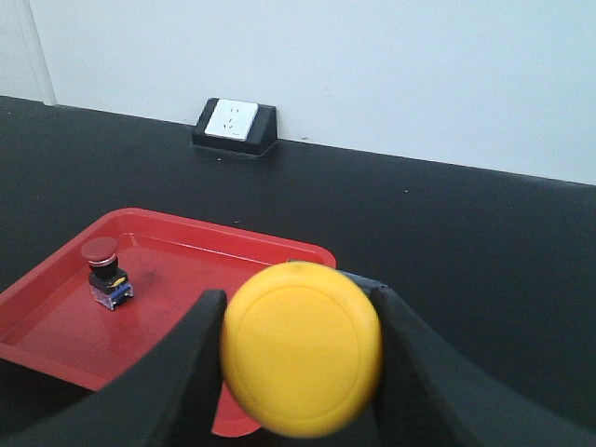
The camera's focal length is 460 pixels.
> The surface at (73,403) to the surface at (341,188), how far? Round it.
49 cm
> Give me the range from the camera to the surface at (568,147). Round it.
76 cm
> Range to the surface at (73,403)? Round it.
43 cm
> Could you estimate how far the surface at (341,188) is from the camera? Round it.
77 cm
